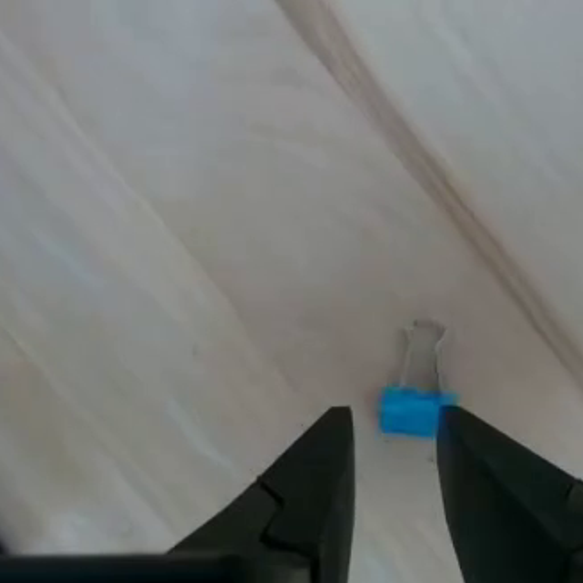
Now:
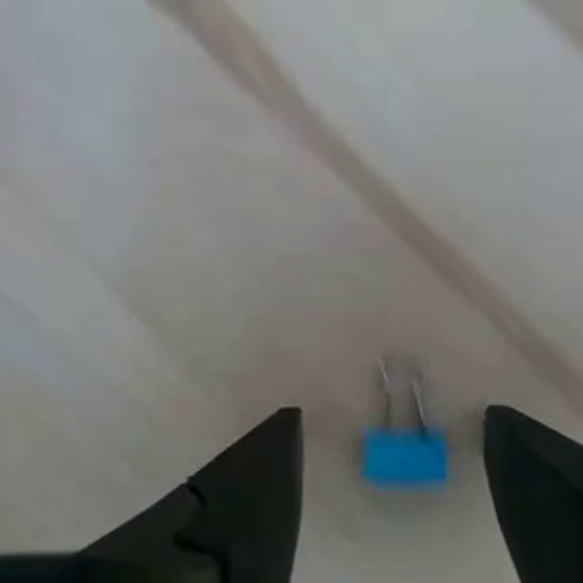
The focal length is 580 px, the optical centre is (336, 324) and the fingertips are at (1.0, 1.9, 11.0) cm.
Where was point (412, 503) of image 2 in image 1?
[419, 453]
